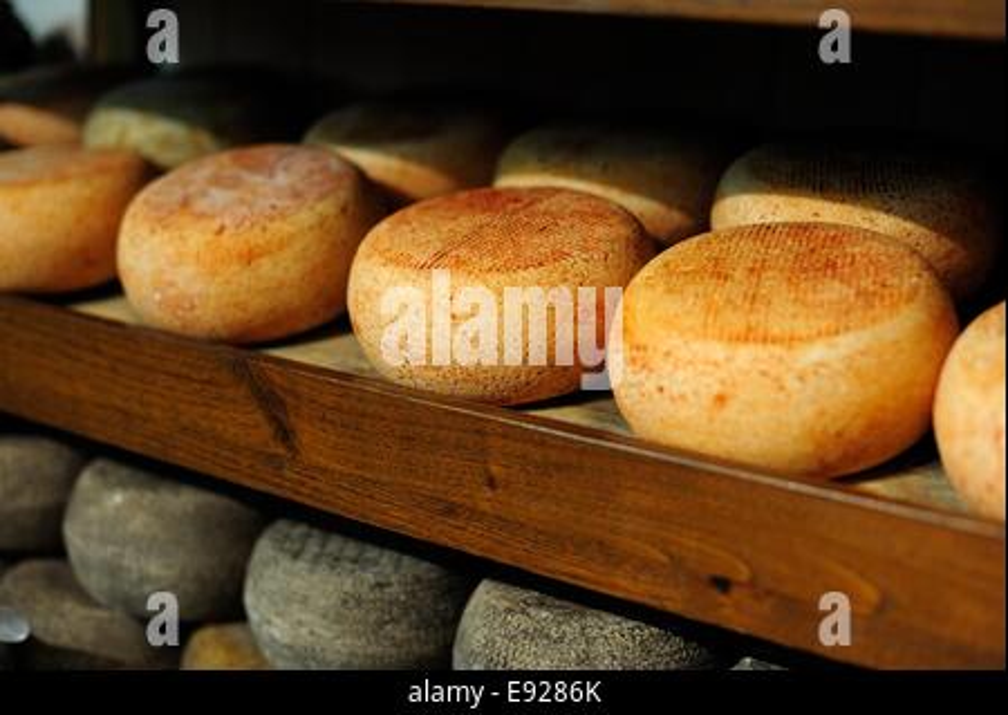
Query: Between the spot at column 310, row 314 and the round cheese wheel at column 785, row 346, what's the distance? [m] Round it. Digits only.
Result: 0.4
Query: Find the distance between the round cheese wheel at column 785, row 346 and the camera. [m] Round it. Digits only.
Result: 1.1
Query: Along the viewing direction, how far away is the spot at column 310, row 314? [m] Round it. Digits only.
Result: 1.4
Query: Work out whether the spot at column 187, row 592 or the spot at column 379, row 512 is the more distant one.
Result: spot at column 187, row 592
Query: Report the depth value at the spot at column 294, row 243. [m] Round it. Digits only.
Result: 1.3
